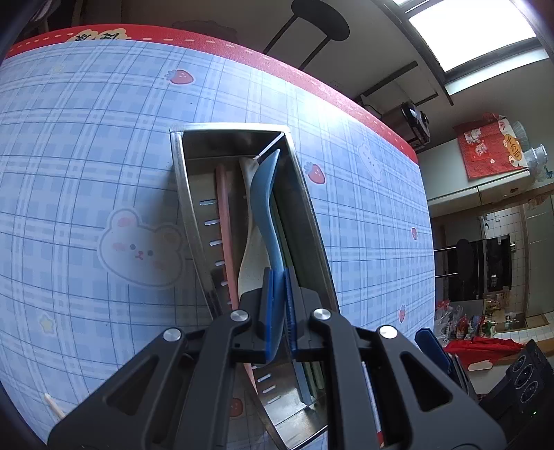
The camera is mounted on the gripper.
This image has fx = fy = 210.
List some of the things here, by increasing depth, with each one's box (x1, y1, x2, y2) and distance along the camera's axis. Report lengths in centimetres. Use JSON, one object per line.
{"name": "metal cutlery tray", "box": [170, 123, 339, 450], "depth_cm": 14.8}
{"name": "beige spoon", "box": [238, 158, 270, 299], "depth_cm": 15.9}

